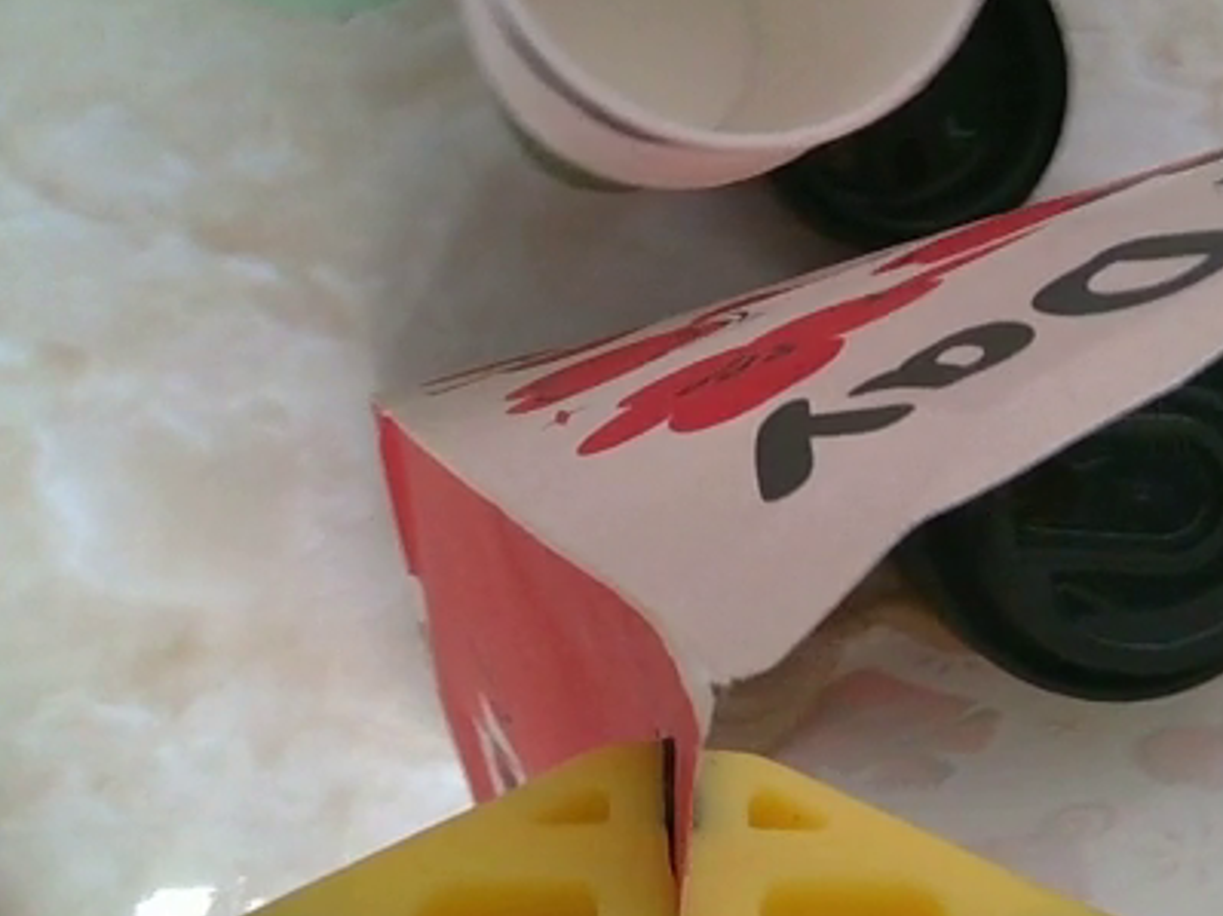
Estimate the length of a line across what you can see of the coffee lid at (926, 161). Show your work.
Actual size: about 8.3 cm
Opposite edges: (843, 244), (1059, 31)
Size in pixels = sqrt((1059 - 843)^2 + (244 - 31)^2) = 303 px
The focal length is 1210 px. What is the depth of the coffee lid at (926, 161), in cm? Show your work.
Distance from the camera = focal length * actual size / size in pixels = 1210 * 8.3 / 303 = 33.1 cm
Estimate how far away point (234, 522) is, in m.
0.325
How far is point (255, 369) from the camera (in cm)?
32.6
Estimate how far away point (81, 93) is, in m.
0.316
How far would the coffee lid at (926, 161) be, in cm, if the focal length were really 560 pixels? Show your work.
Distance from the camera = focal length * actual size / size in pixels = 560 * 8.3 / 303 = 15.3 cm
